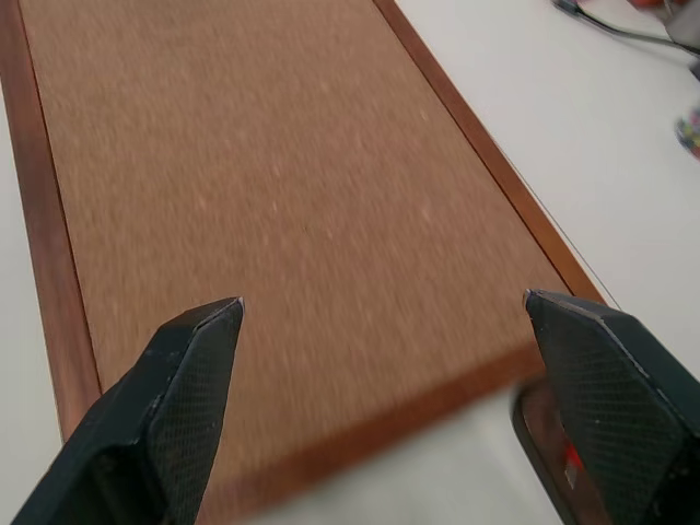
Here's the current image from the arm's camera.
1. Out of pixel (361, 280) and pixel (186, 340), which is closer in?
pixel (186, 340)
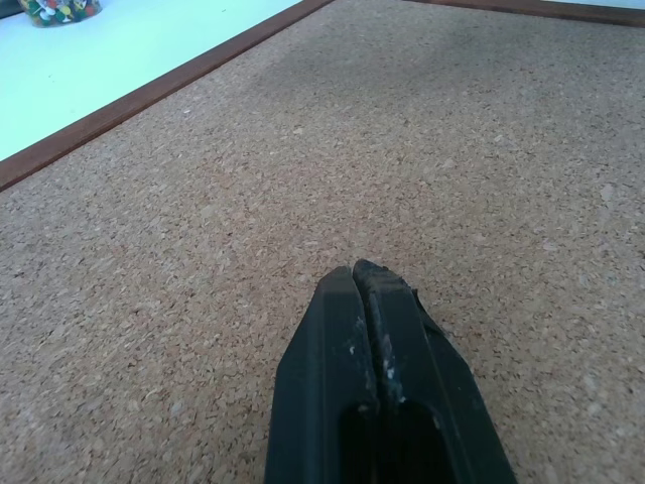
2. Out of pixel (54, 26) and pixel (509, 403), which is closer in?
pixel (509, 403)
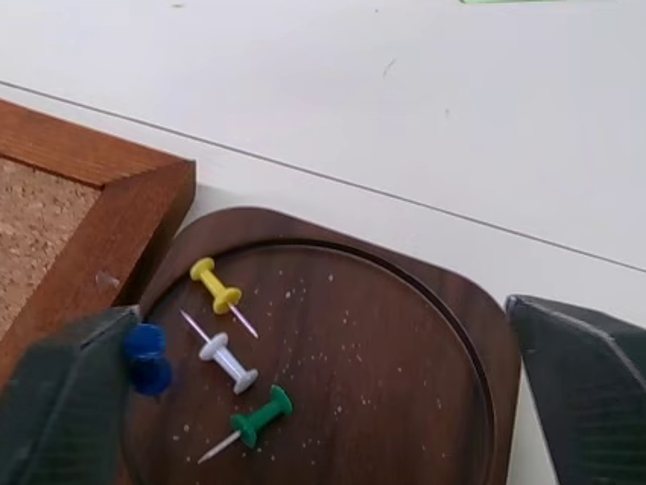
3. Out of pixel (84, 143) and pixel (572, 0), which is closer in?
pixel (84, 143)
